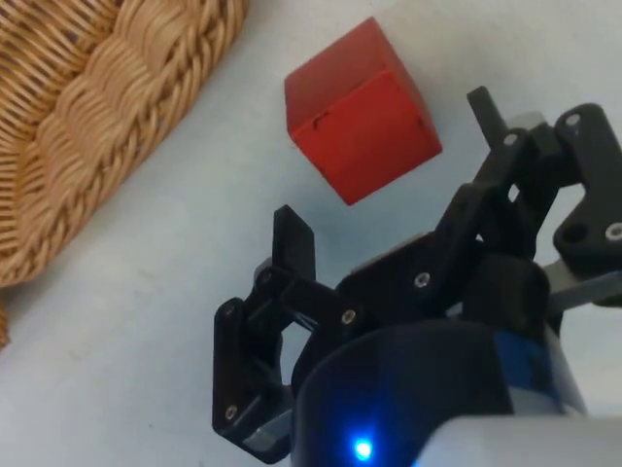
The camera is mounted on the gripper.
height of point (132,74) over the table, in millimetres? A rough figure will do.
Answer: 43 mm
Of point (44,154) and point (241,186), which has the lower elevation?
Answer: point (241,186)
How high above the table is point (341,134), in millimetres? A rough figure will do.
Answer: 50 mm
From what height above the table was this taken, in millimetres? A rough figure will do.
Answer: 260 mm
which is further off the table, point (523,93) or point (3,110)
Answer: point (3,110)
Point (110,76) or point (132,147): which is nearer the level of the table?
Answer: point (110,76)
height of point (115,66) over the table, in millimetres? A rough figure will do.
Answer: 33 mm
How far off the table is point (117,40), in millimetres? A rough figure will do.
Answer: 23 mm
